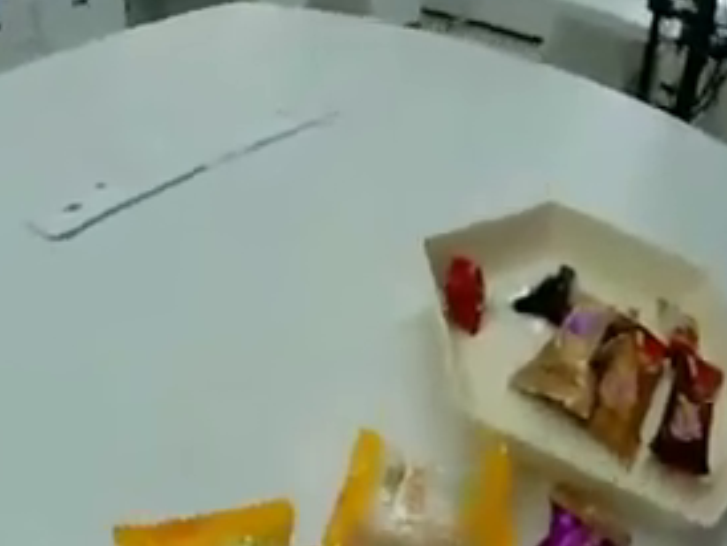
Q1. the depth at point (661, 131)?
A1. Roughly 645mm from the viewpoint.

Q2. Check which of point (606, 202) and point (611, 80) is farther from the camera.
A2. I think point (611, 80).

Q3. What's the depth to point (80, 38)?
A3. It's roughly 1994mm from the lens.

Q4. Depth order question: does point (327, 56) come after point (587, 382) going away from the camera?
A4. yes

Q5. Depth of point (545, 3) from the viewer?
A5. Close to 1949mm.

